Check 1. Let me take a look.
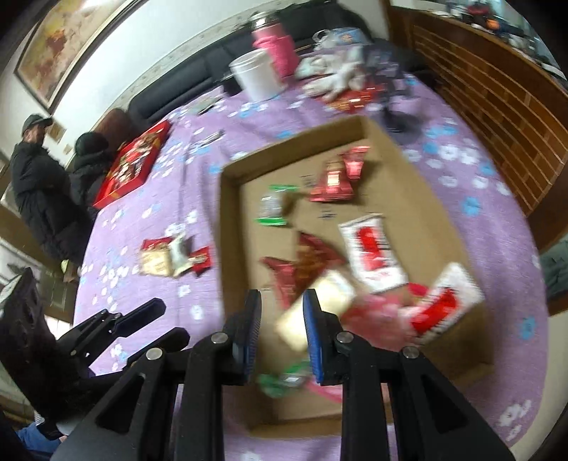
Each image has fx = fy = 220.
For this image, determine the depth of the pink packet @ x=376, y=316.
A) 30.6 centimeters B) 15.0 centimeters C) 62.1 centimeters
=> B
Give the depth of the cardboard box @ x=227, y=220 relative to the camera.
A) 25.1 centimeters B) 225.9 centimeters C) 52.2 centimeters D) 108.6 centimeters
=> A
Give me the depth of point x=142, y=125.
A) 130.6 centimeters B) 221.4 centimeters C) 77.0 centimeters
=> A
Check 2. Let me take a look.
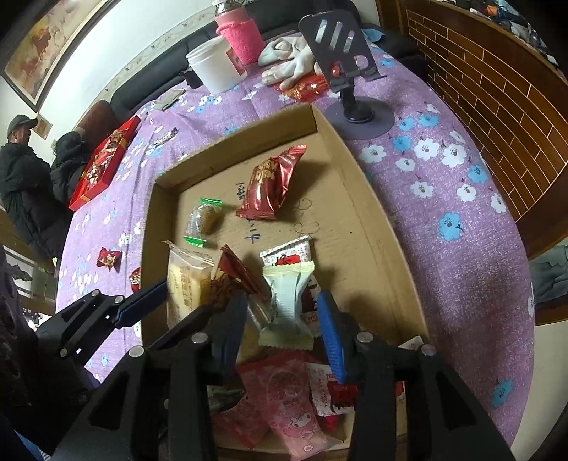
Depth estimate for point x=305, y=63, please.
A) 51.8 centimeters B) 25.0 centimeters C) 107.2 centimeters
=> B
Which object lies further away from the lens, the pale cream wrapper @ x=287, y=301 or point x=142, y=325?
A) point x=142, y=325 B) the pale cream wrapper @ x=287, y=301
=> A
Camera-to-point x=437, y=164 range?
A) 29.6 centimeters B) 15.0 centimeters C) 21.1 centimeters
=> B
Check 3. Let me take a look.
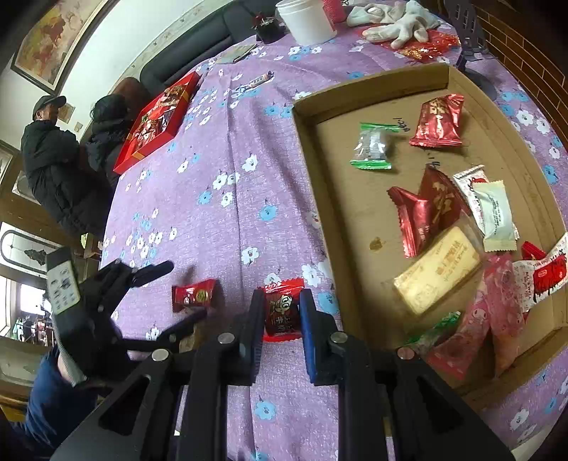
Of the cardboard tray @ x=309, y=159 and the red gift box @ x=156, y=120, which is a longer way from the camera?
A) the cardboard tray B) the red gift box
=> B
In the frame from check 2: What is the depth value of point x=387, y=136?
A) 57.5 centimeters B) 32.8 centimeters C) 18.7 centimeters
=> C
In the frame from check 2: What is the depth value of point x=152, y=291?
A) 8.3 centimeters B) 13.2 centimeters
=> B
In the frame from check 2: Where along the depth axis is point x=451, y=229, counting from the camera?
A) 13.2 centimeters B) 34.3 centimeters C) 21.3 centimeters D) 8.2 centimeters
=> A
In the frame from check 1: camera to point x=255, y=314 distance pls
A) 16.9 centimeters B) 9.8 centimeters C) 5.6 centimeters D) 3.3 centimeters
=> B
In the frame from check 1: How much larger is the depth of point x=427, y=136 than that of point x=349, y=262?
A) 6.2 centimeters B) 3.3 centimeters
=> B
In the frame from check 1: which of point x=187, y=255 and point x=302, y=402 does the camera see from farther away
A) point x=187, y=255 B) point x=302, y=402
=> A
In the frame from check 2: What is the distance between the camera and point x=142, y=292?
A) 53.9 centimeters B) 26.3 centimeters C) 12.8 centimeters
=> C
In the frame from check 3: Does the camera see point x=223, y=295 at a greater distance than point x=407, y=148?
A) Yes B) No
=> A
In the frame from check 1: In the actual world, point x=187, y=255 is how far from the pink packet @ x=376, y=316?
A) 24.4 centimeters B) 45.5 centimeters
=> A
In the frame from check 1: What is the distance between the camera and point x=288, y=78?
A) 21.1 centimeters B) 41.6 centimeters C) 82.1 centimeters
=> B
